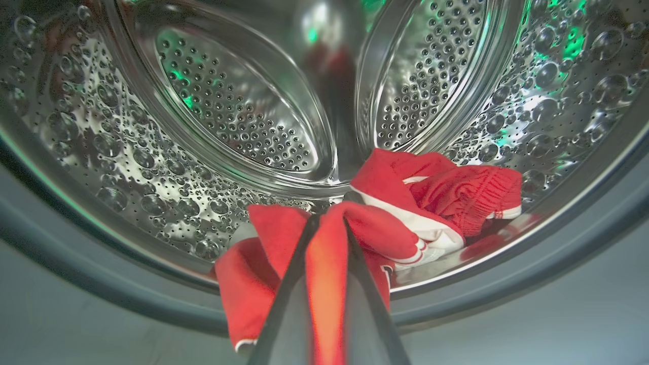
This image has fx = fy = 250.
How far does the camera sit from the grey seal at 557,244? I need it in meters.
0.127 m.
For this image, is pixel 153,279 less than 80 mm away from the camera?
Nope.
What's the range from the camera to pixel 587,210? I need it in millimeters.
121 mm.
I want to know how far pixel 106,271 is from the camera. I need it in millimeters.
122 mm.
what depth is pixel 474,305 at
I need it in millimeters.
144 mm.
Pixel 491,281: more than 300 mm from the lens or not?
Nope.
